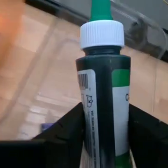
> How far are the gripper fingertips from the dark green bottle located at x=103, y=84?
From the fingertips, the distance to the dark green bottle located at x=103, y=84 comes to 3.8 centimeters.
